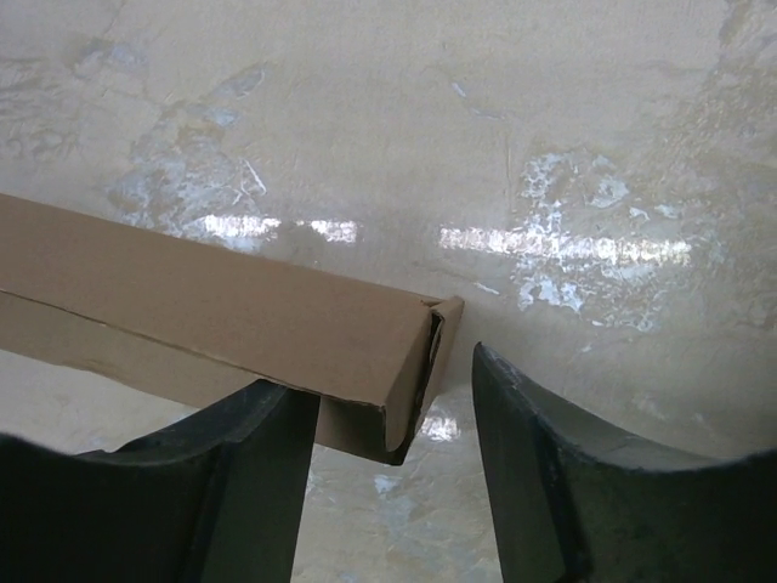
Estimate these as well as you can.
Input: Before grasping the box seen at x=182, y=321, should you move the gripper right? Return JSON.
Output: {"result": false}
